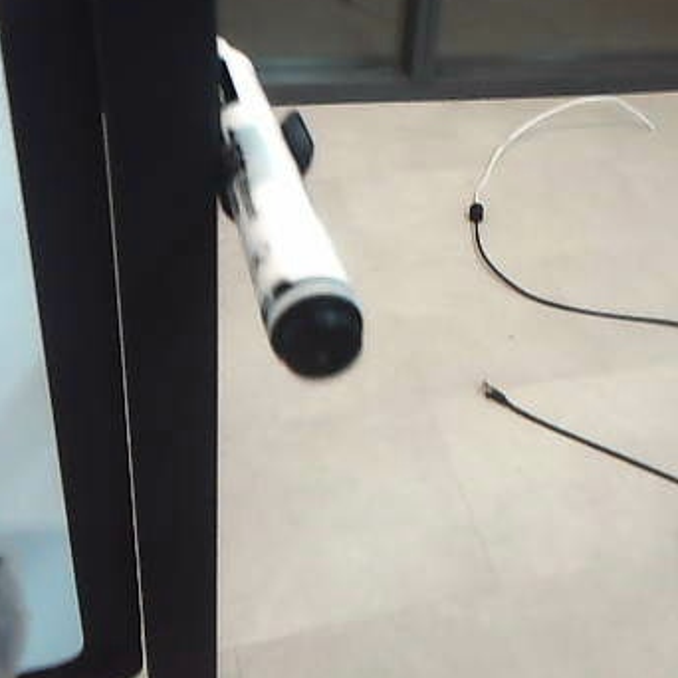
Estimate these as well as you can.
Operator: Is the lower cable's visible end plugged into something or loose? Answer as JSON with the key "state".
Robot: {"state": "loose"}
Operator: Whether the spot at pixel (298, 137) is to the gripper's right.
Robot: nope
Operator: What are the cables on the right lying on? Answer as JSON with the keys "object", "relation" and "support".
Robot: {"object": "cables", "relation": "on", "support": "pale beige surface"}
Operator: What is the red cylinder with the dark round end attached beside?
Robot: The cylinder is white, not red, and it sticks out beside a black upright frame.
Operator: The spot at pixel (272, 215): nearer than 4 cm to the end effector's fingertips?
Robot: nope
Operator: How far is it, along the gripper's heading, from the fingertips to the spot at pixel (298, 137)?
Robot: Approximately 12.3 cm.
